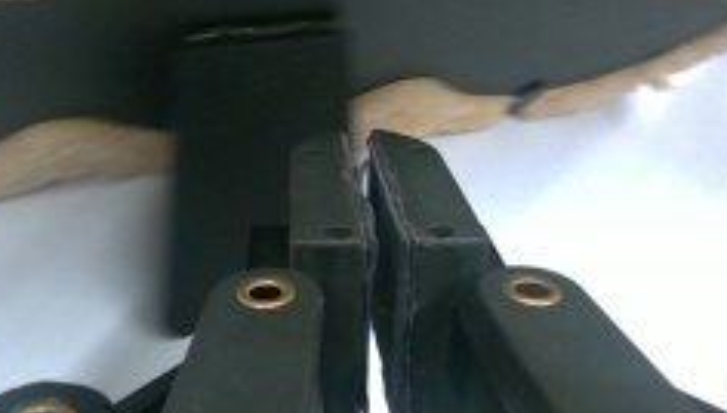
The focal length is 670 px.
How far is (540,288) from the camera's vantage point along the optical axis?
3.09 inches

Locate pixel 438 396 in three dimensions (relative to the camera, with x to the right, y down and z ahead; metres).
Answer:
(0.010, 0.025, 0.088)

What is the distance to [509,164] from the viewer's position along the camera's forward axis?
212 mm

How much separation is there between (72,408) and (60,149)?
0.115 meters

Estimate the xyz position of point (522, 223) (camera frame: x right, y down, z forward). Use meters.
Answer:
(0.046, 0.005, 0.200)

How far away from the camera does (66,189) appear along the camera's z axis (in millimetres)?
173

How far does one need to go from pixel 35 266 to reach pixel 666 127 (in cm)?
20.5

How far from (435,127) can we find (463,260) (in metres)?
0.127

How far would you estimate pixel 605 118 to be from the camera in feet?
0.766

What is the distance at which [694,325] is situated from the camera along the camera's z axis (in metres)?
0.194

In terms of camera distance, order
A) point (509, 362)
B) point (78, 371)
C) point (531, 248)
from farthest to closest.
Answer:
point (531, 248) → point (78, 371) → point (509, 362)

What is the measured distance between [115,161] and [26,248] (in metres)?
0.031

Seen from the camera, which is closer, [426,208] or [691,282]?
[426,208]

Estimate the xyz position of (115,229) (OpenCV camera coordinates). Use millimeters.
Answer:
(-65, 6, 170)

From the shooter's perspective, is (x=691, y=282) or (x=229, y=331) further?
(x=691, y=282)

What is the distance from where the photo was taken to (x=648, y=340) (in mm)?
188

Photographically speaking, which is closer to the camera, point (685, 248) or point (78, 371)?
point (78, 371)

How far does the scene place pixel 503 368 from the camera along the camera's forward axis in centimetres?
7.0

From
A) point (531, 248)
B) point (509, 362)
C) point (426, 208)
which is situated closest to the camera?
point (509, 362)

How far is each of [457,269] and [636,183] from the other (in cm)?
15.6

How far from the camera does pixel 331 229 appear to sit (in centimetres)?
8.6

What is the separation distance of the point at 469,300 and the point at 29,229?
0.427 feet

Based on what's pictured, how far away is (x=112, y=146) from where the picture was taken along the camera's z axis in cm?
16.6
